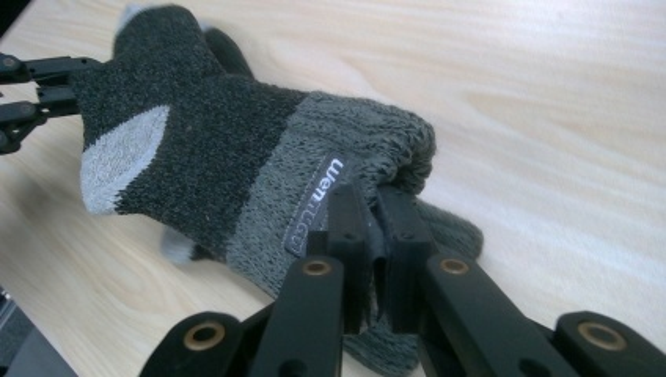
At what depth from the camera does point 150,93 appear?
0.636 feet

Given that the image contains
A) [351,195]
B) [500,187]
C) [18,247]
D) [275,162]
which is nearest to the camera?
[351,195]

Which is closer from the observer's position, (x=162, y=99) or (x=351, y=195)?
(x=351, y=195)

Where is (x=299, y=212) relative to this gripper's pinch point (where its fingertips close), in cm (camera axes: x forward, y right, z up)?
(0.7, -2.0, -0.2)

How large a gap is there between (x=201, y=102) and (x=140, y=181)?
0.164ft

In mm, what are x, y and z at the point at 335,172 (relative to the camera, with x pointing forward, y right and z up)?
(119, 1, 6)

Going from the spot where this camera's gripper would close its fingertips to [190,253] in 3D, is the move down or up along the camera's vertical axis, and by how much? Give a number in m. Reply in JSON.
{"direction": "down", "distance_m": 0.033}

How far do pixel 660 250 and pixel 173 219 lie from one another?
0.707 feet

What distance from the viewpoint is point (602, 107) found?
0.170 metres

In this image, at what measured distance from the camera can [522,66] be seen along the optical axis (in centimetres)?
18.9

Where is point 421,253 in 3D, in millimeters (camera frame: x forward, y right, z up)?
(76, 20, -15)

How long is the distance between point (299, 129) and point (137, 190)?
9.2cm

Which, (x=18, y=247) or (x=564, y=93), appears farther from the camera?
(x=18, y=247)

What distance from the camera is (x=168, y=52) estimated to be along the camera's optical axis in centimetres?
20.2

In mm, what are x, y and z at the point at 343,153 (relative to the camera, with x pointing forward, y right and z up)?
(121, 4, 12)

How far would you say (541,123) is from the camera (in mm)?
177

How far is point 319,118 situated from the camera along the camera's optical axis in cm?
13.4

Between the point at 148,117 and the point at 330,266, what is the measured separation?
16.4cm

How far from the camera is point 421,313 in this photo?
7.7cm

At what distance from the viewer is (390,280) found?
0.256 feet

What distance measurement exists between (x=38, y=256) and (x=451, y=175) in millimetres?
318

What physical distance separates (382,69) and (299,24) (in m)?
0.079

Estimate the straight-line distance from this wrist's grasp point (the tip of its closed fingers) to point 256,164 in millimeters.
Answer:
54

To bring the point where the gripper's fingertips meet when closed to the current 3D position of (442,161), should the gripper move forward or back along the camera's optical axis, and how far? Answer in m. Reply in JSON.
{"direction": "forward", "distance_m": 0.077}

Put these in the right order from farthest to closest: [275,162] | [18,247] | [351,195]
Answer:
[18,247], [275,162], [351,195]

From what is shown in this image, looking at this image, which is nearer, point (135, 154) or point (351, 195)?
point (351, 195)

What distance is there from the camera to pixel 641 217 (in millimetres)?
151
